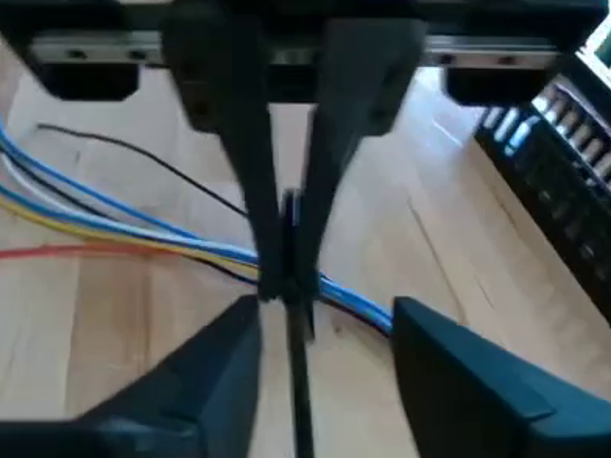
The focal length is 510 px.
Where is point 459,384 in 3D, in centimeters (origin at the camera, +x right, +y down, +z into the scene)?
(2.2, 2.3, 7.5)

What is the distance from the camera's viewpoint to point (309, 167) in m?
0.144

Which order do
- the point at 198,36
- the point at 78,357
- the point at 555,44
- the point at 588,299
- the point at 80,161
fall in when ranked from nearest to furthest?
the point at 198,36, the point at 555,44, the point at 78,357, the point at 80,161, the point at 588,299

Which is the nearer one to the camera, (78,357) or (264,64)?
(264,64)

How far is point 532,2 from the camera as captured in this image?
0.473ft

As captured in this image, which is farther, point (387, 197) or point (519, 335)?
point (387, 197)

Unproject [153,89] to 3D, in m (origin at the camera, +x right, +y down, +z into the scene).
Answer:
(-0.093, -0.085, 0.306)

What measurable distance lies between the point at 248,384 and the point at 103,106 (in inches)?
9.72

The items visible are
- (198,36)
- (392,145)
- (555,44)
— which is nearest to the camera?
(198,36)

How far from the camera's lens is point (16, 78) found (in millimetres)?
280

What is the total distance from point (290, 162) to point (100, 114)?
0.110m

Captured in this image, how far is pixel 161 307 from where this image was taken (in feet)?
0.689

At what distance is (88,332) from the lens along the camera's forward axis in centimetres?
19.4

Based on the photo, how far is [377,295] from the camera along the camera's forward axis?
24.7 centimetres

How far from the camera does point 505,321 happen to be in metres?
0.257

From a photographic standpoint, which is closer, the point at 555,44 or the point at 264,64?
the point at 264,64

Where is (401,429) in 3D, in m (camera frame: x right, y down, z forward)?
(0.038, 0.080, 0.204)

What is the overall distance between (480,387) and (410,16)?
0.403ft

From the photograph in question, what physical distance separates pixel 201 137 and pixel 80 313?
0.128 meters

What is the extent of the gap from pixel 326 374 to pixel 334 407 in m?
0.014

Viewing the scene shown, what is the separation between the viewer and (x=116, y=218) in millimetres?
234

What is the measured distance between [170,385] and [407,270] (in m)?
0.211

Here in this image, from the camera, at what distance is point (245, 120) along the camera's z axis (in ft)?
0.470
